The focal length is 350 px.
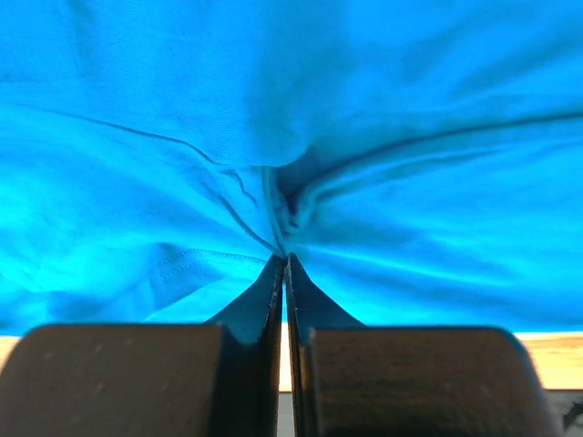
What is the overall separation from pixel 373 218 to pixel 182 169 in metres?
0.083

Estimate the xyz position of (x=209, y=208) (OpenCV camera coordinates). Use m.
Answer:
(-0.034, -0.004, 0.153)

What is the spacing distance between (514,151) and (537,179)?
0.71 inches

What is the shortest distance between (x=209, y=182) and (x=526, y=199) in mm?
129

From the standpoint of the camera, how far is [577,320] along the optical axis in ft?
0.601

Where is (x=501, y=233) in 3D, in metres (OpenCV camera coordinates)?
(0.094, 0.007, 0.154)

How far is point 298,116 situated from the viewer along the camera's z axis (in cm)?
12.8

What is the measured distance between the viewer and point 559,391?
9.84 inches

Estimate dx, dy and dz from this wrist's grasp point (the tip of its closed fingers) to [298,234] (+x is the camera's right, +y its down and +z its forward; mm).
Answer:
(6, -12, 12)

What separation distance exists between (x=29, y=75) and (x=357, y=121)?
0.117 meters

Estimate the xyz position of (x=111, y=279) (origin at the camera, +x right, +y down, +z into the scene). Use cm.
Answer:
(-9.6, 3.4, 19.2)

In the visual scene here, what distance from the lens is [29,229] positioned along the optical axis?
0.172m

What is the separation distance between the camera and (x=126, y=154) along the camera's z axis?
142 millimetres

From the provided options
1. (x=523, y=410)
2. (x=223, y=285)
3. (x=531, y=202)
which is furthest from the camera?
(x=223, y=285)

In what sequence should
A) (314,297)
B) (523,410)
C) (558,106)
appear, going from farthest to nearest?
(558,106)
(314,297)
(523,410)

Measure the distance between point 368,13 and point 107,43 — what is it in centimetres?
8.4

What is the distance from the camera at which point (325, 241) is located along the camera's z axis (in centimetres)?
16.2

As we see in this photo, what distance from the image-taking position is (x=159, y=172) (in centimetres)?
14.5

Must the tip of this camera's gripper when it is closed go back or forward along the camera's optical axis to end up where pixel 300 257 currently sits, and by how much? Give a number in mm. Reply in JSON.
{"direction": "forward", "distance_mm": 21}

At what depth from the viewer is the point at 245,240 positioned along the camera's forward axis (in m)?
0.164

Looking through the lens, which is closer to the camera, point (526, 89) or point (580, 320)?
point (526, 89)

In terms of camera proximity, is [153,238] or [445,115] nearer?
[445,115]

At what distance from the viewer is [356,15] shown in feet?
0.343

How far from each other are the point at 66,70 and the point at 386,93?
0.110 meters

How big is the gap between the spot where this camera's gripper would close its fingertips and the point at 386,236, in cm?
4.8

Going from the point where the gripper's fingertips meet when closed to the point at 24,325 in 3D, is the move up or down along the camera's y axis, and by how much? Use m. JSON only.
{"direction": "down", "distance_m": 0.051}
